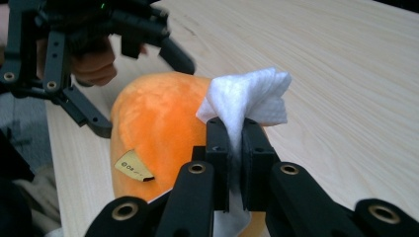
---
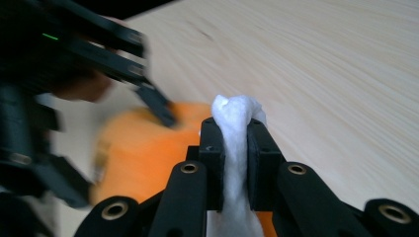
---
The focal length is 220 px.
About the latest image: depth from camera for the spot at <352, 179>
Around 0.181 meters
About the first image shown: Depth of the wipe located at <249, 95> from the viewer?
Around 0.097 meters
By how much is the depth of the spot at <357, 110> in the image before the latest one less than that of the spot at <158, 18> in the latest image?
0.193 meters
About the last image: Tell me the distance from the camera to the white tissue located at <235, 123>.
Around 0.090 meters
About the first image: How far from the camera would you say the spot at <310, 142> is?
Around 0.226 meters
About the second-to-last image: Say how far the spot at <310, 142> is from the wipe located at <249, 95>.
Around 0.160 meters
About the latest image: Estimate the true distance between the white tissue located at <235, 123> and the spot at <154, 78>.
Around 0.247 meters
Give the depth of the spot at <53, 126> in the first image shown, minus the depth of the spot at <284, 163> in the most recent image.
0.204 meters
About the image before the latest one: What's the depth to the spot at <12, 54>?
Around 0.141 meters
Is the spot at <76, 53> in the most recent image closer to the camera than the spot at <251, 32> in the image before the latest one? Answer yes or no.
Yes
